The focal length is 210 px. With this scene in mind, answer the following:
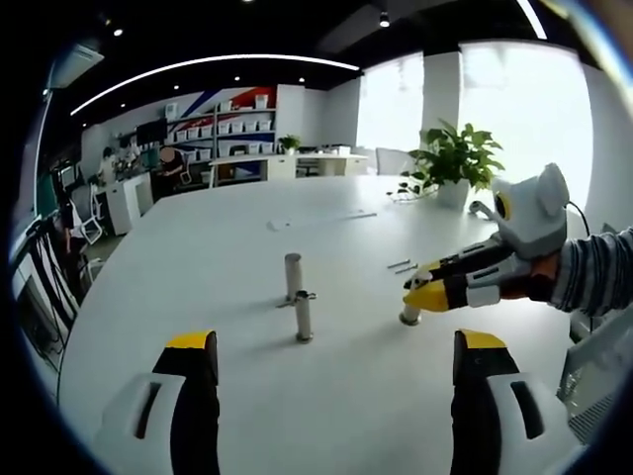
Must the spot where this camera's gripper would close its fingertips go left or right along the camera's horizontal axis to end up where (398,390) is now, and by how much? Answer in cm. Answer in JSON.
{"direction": "right", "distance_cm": 5.9}

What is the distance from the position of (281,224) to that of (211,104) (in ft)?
18.114

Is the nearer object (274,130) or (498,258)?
(498,258)

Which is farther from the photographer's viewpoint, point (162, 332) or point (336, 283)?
point (336, 283)

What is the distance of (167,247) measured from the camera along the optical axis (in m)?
0.354

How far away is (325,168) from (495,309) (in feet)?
11.929

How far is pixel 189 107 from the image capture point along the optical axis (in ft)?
11.487

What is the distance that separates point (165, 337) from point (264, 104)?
5.488m

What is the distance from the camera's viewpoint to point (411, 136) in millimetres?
2876

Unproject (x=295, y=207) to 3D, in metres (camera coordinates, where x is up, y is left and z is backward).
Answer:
(0.102, 0.103, -0.601)

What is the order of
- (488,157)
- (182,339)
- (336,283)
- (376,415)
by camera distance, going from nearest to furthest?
1. (182,339)
2. (376,415)
3. (336,283)
4. (488,157)

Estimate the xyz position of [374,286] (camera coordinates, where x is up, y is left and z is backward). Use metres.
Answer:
(-0.064, -0.063, -0.295)

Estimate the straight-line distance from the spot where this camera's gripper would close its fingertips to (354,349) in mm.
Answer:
99

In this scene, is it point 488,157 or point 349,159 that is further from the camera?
point 349,159

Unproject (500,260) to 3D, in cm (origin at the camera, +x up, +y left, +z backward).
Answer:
(-1.8, -16.9, -15.7)

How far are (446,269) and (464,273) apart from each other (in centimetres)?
2.0

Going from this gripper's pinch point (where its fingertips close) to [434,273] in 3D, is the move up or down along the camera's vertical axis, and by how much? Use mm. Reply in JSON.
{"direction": "up", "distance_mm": 26}

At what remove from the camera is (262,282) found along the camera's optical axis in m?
0.289

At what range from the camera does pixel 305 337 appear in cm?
20.2

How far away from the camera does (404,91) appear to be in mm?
2735

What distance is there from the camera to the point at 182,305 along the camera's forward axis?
0.225m

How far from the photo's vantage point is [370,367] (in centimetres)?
17.6

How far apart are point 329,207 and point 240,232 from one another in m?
0.279

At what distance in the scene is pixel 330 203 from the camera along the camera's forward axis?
659 millimetres

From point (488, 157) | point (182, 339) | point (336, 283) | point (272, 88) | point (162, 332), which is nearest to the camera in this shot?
point (182, 339)

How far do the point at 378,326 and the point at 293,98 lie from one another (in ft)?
19.086

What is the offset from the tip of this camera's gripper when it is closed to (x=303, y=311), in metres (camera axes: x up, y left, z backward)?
(-0.004, 0.029, -0.068)
